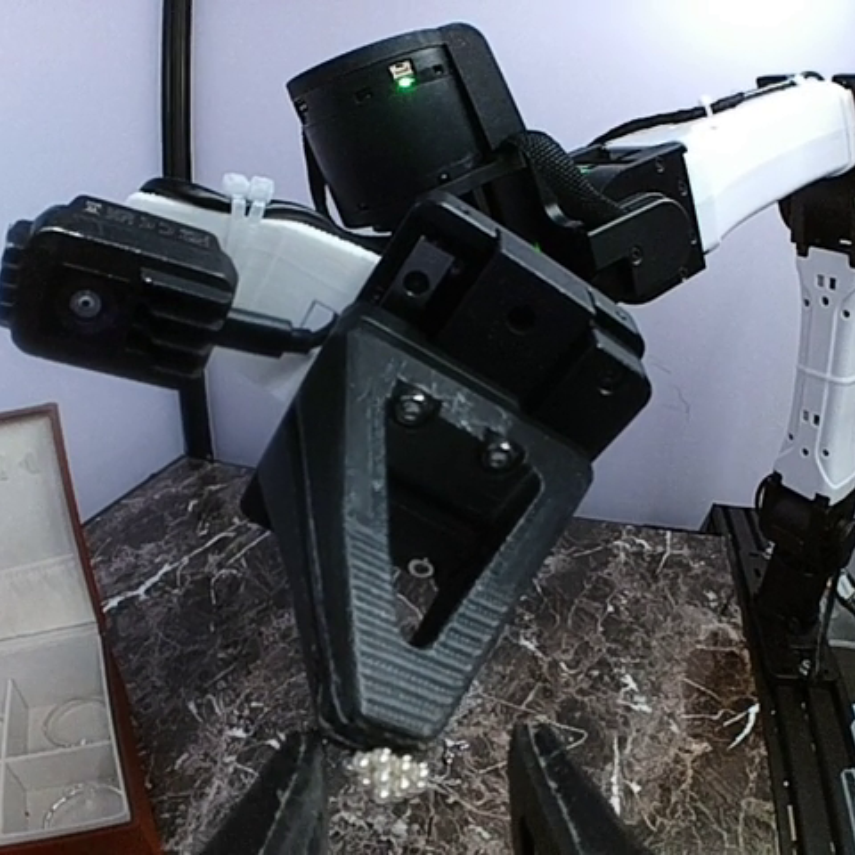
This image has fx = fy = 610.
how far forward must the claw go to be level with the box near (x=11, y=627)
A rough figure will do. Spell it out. Two hundred twenty millimetres.
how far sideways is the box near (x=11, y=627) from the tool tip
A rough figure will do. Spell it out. Two hundred ninety-nine millimetres left.
